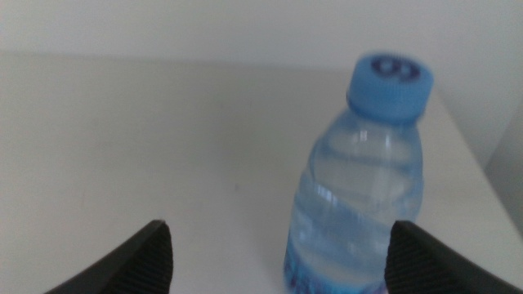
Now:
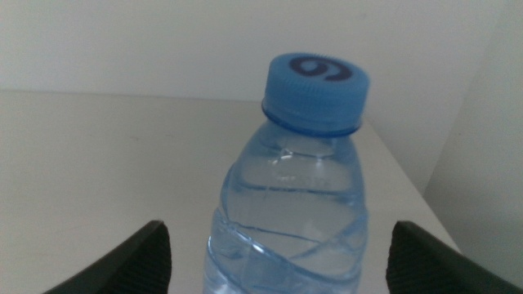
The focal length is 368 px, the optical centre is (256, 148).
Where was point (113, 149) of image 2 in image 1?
[202, 115]
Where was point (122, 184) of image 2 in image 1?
[212, 147]
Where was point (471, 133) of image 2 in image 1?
out of view
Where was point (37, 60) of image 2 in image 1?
[136, 37]
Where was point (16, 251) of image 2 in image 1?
[139, 196]
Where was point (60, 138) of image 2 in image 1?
[158, 105]
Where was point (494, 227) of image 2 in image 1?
out of view
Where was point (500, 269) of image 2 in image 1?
out of view
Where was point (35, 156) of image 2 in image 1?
[141, 121]
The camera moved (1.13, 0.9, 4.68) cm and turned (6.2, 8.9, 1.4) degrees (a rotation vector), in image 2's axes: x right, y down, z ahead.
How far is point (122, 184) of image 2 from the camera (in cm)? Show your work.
Same point in image 1: (212, 147)
Lens distortion: small
With the camera's turn undone = (212, 147) rotated by (-6.2, -8.9, -1.4) degrees = (152, 189)
Parallax in x = 152 - 122 = 30 px
Pixels from centre = 152 - 256 = -104 px
Depth = (focal length * move right - pixels from centre * move ahead) / parallax = (368 * 1.13 - (-104) * 4.68) / 30 = (415.84 - (-486.72)) / 30 = 902.56 / 30 = 30.1 cm
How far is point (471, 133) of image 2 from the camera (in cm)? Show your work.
Same point in image 1: out of view, so can't triangulate
Depth ≈ 47.1 cm
